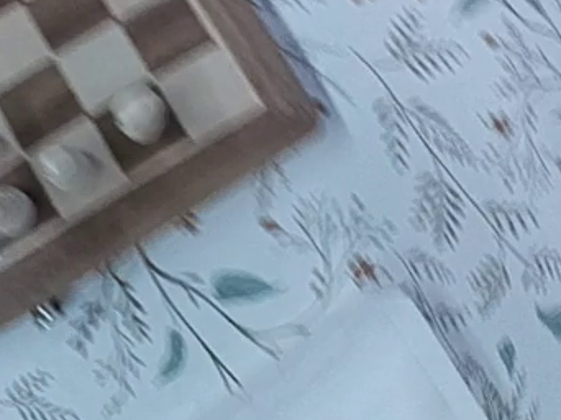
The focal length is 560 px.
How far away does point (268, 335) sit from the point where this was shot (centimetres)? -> 26
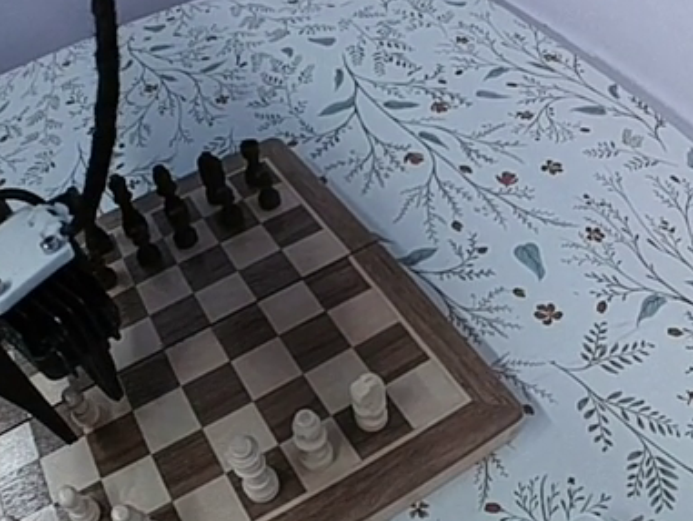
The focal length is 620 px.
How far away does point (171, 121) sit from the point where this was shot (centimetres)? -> 55
